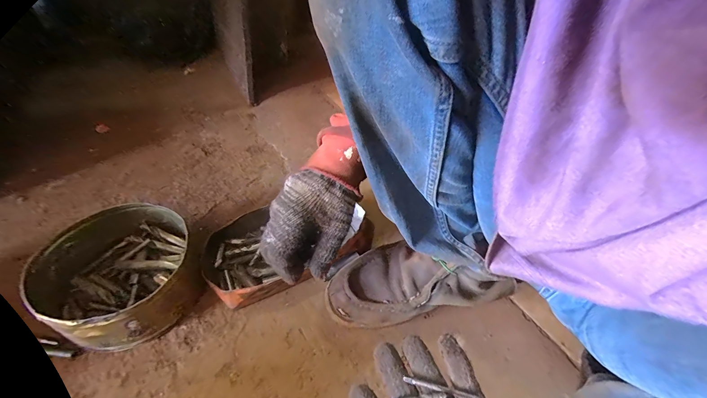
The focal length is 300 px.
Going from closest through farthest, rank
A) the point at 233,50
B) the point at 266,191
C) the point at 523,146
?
the point at 523,146, the point at 266,191, the point at 233,50

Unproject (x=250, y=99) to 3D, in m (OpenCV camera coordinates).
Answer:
(-0.288, -0.278, 0.837)

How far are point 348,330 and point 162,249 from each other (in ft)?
1.039

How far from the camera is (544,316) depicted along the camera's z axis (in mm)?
436

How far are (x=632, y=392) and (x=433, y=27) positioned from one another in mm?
335

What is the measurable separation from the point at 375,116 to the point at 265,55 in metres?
0.775

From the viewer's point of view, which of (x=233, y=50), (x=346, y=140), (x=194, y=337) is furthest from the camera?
(x=233, y=50)

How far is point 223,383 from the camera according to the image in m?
0.371

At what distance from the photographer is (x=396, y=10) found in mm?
153

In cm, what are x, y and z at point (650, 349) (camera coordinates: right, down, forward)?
(17.7, 9.0, 17.8)

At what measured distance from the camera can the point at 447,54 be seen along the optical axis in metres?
0.162

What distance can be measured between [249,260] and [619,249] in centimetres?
44.9

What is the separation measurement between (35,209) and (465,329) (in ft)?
2.389

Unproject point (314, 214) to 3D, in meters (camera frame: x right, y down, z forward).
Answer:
(-0.044, 0.017, 0.330)

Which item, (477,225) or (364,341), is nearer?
(477,225)

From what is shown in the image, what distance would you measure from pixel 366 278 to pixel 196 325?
24.7 cm

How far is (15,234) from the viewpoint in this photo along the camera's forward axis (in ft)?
1.591

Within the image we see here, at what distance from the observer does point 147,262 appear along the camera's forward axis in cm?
43.8

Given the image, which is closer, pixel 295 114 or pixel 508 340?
pixel 508 340

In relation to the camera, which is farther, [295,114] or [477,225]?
[295,114]

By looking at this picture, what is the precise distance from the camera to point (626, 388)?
10.12 inches

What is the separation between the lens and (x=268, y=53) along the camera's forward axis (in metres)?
0.871

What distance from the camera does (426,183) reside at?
27.3cm
